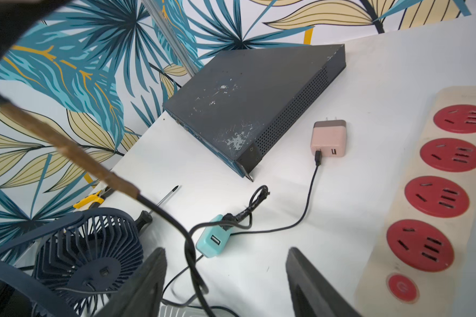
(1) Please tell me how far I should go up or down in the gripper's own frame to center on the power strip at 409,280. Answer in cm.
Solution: The gripper's vertical error to the power strip at 409,280, expressed in its own frame, is 5 cm down.
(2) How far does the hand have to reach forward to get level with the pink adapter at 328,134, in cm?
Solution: 17 cm along the approach axis.
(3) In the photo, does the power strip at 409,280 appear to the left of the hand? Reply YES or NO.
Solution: NO
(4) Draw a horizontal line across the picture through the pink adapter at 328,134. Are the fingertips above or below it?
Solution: The fingertips appear below the pink adapter at 328,134 in the picture.
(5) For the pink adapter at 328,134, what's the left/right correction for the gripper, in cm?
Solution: 14 cm right to line up with the pink adapter at 328,134.
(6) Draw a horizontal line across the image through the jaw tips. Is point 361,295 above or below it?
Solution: Point 361,295 appears below the jaw tips in the image.
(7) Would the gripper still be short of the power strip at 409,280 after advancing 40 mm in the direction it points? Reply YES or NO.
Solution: NO
